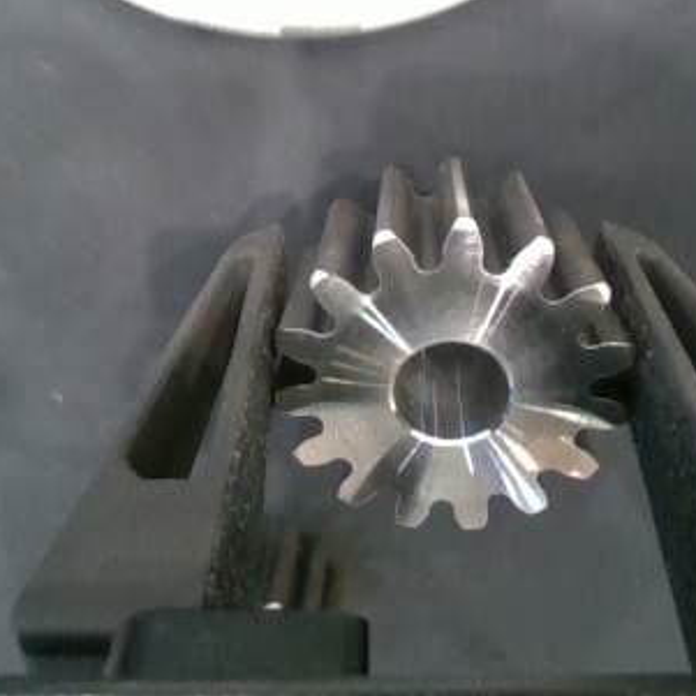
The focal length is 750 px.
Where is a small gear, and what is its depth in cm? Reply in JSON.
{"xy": [454, 329], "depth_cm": 10.1}
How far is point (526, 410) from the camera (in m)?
0.104
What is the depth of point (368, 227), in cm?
12.2
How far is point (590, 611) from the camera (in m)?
0.180
